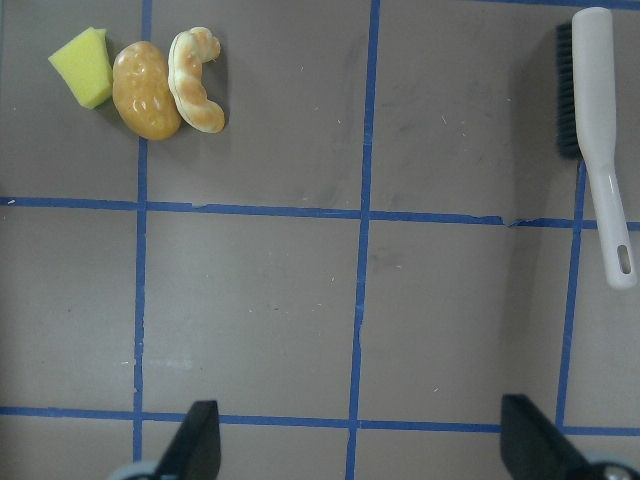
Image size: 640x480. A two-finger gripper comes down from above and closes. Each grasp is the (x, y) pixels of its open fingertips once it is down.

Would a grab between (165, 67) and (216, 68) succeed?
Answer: Yes

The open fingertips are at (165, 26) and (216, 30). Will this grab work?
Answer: No

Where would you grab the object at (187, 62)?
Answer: [[166, 81], [214, 79]]

